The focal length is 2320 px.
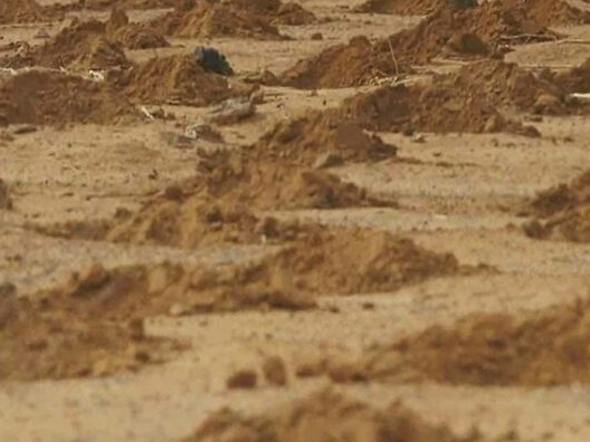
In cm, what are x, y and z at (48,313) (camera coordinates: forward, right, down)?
(682, -72, 27)

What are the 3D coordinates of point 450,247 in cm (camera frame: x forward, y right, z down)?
(803, 54, 9)

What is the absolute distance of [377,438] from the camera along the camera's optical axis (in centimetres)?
514

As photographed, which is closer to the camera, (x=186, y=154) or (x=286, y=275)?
(x=286, y=275)

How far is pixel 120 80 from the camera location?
1173 cm

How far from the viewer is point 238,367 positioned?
20.0 feet

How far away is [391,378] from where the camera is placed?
594cm

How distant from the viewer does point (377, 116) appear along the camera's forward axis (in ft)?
35.1

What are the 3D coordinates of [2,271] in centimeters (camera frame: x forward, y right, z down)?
(760, -96, 17)

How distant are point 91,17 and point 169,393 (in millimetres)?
9376

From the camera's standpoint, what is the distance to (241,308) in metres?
6.97

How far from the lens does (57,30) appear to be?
1432 cm

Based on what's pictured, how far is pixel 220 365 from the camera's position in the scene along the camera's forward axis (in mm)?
6178

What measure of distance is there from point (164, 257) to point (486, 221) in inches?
53.2

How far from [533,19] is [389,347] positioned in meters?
8.29

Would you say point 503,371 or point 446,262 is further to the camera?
point 446,262

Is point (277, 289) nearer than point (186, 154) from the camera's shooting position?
Yes

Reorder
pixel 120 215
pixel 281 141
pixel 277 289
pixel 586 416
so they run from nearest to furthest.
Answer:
pixel 586 416, pixel 277 289, pixel 120 215, pixel 281 141

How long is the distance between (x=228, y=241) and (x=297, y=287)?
83 centimetres

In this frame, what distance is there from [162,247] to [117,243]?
163mm

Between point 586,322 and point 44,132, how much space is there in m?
4.70

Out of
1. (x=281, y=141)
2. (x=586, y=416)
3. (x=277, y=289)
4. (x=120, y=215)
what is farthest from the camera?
(x=281, y=141)

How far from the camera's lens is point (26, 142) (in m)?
10.3
